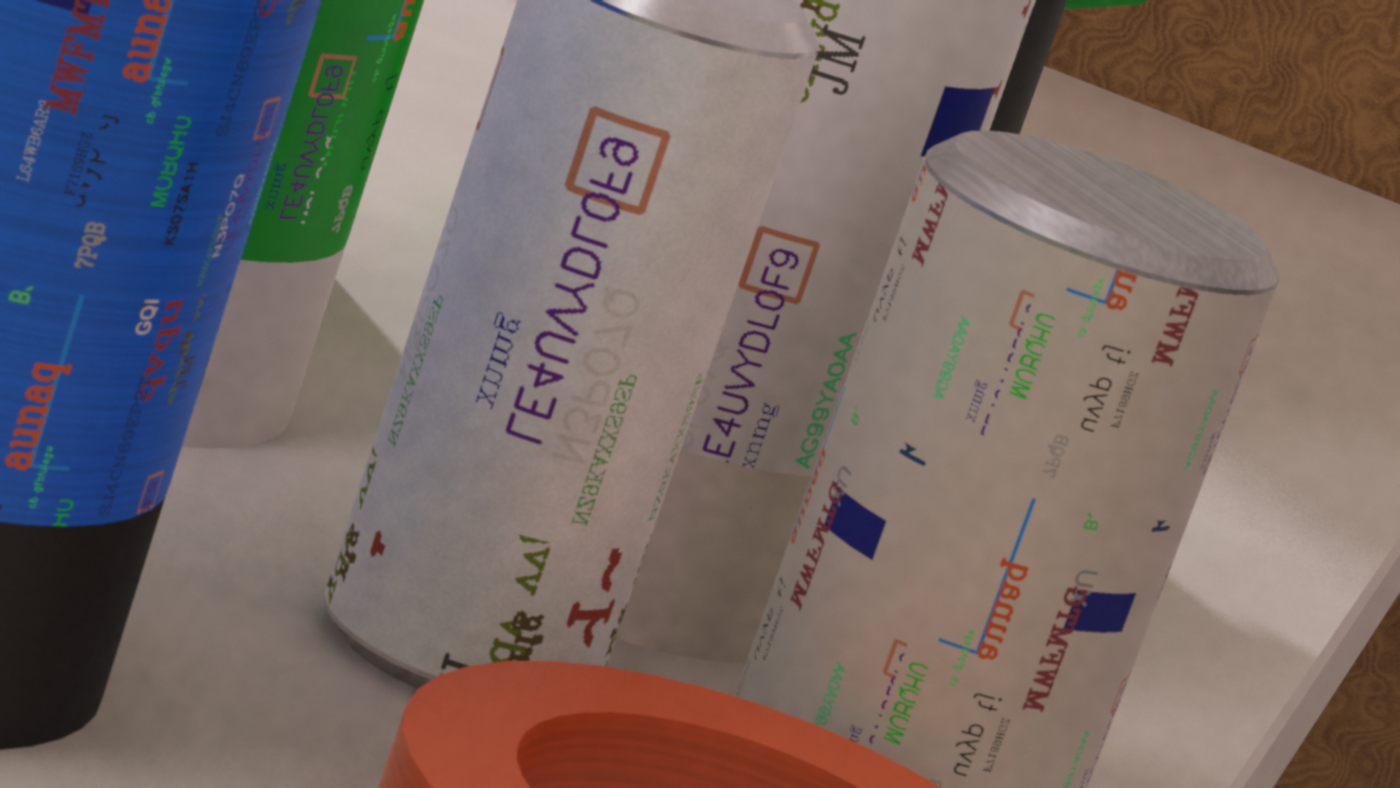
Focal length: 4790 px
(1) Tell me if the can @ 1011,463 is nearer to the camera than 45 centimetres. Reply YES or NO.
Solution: NO.
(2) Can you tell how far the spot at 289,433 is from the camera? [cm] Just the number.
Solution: 96.9
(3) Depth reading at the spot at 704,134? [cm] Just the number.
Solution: 82.5
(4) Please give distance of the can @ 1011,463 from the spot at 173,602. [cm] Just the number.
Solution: 15.4
